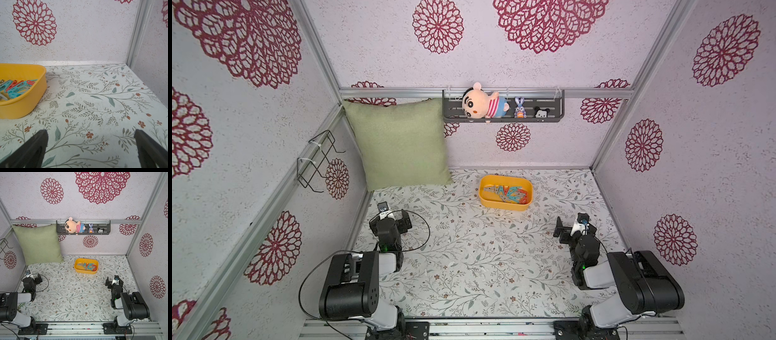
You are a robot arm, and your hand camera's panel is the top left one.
the shallow yellow plastic storage box at pixel [1, 110] side-to-side offset from the jaws: Left: 19.4 cm
L/R of the small plastic clothespins at pixel [12, 88] w.r.t. gripper: Left
the shallow yellow plastic storage box at pixel [1, 110] offset from the fingertips along pointing direction: 9.1 cm
